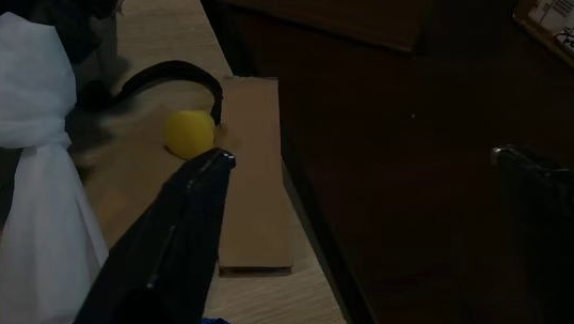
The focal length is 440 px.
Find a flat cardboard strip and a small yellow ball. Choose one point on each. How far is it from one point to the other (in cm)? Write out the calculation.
Flat cardboard strip: pixel (252, 168), depth: about 25.8 cm
Small yellow ball: pixel (188, 133), depth: about 24.8 cm
Difference in the image plane: about 4.1 cm
Depth difference = 25.8 - 24.8 = 1.0 cm
Straight-line distance = sqrt(difference in the image plane^2 + depth difference^2) = sqrt(4.1^2 + 1.0^2) = 4.2 cm
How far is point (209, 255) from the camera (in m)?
0.087
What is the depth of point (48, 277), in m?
0.162
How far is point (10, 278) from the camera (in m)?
0.163
